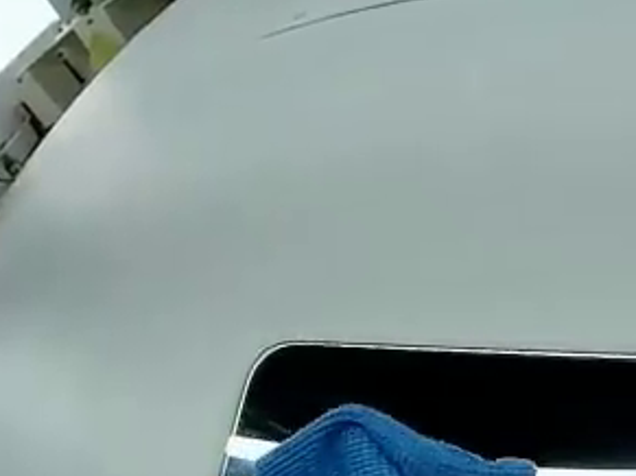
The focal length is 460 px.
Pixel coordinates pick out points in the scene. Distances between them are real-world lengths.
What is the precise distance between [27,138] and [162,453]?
185.18 inches

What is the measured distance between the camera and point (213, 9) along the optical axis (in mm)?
655

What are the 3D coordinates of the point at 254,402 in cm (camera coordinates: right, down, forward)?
(-2.6, 6.3, 16.9)

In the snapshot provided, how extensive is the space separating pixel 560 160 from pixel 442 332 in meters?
0.10

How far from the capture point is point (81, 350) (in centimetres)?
25.0

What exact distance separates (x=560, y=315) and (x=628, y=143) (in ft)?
0.34

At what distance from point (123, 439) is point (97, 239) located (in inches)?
7.03

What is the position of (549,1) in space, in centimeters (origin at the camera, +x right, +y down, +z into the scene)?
(16.6, -19.6, 29.2)

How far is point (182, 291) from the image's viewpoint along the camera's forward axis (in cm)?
23.5

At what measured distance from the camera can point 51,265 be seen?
0.34 m

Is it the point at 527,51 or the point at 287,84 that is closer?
the point at 527,51

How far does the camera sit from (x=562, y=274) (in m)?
0.15

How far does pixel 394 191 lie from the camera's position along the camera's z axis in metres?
0.21

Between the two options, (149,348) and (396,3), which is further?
(396,3)

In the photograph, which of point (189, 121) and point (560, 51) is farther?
point (189, 121)

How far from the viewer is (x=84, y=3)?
3419 millimetres

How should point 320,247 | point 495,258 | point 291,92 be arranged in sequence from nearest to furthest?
point 495,258 → point 320,247 → point 291,92

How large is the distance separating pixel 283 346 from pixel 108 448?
4.27 inches

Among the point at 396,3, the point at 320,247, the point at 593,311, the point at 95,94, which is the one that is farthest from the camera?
the point at 95,94

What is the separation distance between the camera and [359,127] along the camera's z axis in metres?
0.26

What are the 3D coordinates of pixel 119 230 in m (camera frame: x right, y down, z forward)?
(-0.144, -0.011, 0.313)

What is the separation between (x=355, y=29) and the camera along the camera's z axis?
36.3cm

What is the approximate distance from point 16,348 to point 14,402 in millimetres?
53
